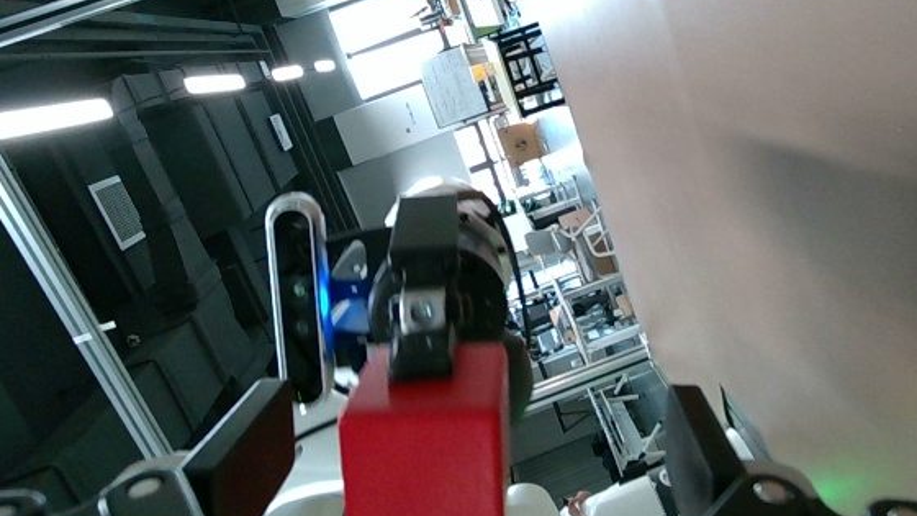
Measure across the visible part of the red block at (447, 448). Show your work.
Actual size ≈ 5.9 cm
Edges: (341, 448), (506, 448)
Size in the image = 506 - 341 = 165 px
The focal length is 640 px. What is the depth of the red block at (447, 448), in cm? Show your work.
Depth = focal length · actual size / size in the image = 640 · 5.9 / 165 = 22.9 cm
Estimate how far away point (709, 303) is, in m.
0.798
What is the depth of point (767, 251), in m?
0.558
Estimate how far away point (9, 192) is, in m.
1.400
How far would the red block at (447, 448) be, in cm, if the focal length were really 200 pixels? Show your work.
Depth = focal length · actual size / size in the image = 200 · 5.9 / 165 = 7.2 cm
